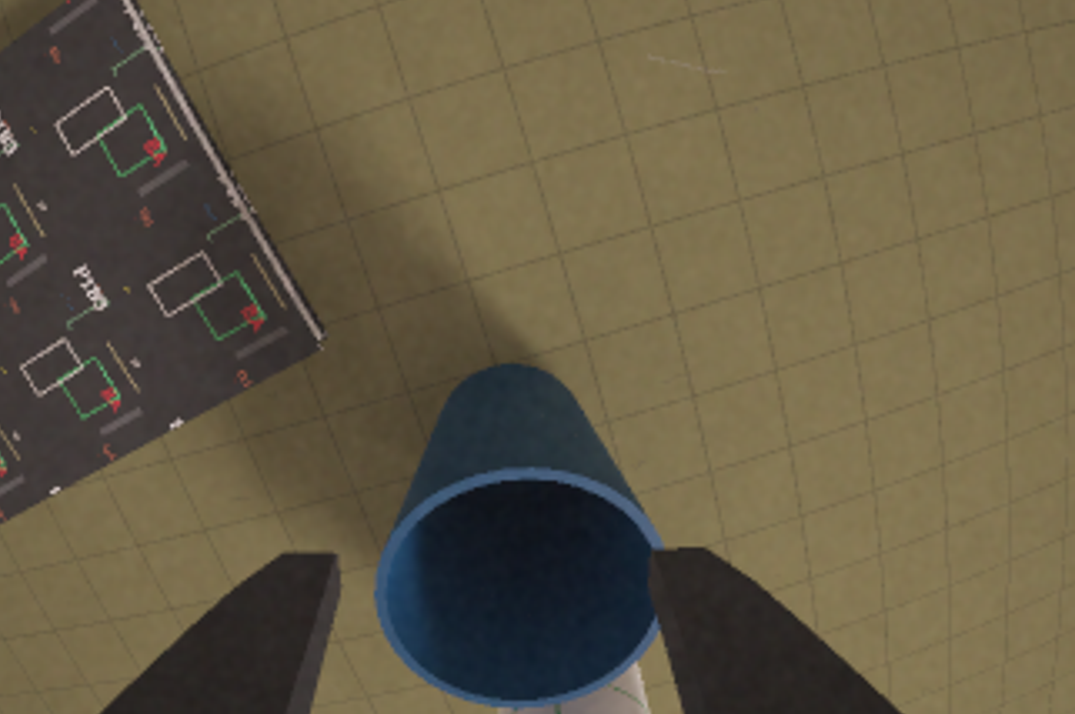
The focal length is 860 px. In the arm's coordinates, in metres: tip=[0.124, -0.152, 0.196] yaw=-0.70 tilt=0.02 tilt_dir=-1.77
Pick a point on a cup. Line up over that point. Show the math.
Cup: pixel (519, 552)
Going straight down, the gripper lands at: (486, 265)
Gap right in the image ≈ 0.009 m
Gap up in the image ≈ -0.092 m
Image right, in the arm's axes = (cos(yaw), sin(yaw)) = (cos(-0.70), sin(-0.70)) = (0.765, -0.644)
Image up, in the arm's axes = (-sin(yaw), cos(yaw)) = (0.644, 0.765)
Move = gap right × image right + gap up × image up = 0.009 × (0.765, -0.644) + (-0.092) × (0.644, 0.765) = (-0.052, -0.076) m
Goal = tip + move = (0.124, -0.152) + (-0.052, -0.076) = (0.072, -0.228) m
Distance to move = √((-0.052)² + (-0.076)²) = 0.092 m
Lined up to begin with (within 0.02 m)? 0.092 ≥ 0.02, so no
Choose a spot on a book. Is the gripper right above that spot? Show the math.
Book: pixel (35, 278)
Going straight down, the gripper lands at: (486, 265)
Gap right in the image ≈ -0.166 m
Gap up in the image ≈ 0.003 m
Image right, in the arm's axes = (cos(yaw), sin(yaw)) = (cos(-0.70), sin(-0.70)) = (0.765, -0.644)
Image up, in the arm's axes = (-sin(yaw), cos(yaw)) = (0.644, 0.765)
Move = gap right × image right + gap up × image up = -0.166 × (0.765, -0.644) + 0.003 × (0.644, 0.765) = (-0.125, 0.109) m
Goal = tip + move = (0.124, -0.152) + (-0.125, 0.109) = (-0.001, -0.043) m
Distance to move = √((-0.125)² + 0.109²) = 0.166 m
Lined up (within 0.02 m)? 0.166 ≥ 0.02, so no
